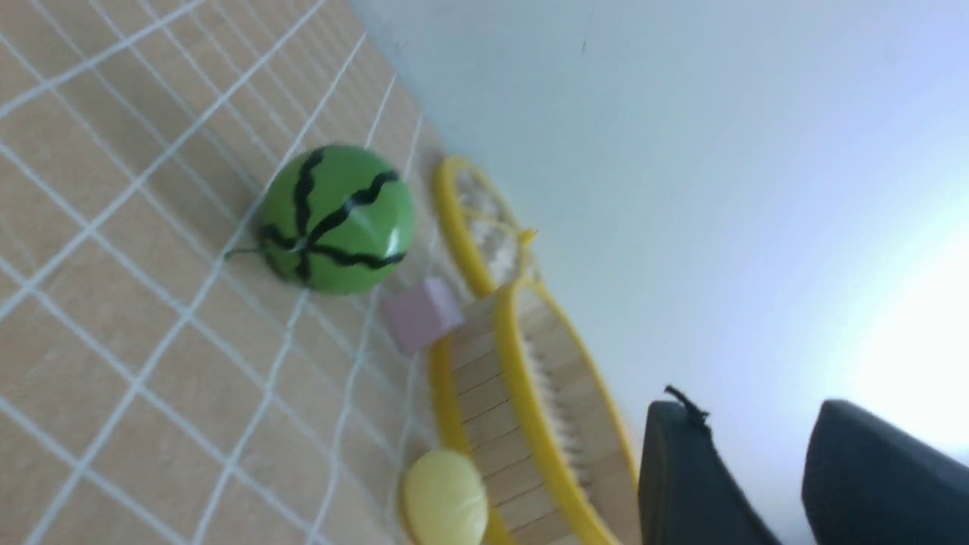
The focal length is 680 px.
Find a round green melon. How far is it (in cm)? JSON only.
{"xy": [338, 205], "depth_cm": 31.9}
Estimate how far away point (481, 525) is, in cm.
36.2
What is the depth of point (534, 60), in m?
0.713
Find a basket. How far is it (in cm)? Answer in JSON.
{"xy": [523, 403], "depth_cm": 41.8}
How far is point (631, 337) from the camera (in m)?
0.929
